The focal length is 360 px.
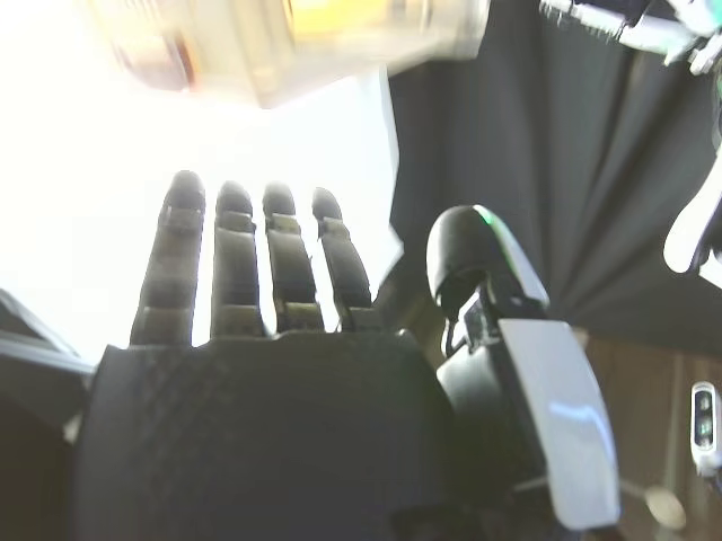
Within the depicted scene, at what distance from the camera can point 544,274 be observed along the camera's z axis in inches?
33.34

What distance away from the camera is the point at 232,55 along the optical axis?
0.511ft

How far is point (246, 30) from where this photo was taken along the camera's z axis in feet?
0.49

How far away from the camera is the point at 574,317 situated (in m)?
0.88

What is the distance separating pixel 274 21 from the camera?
157mm
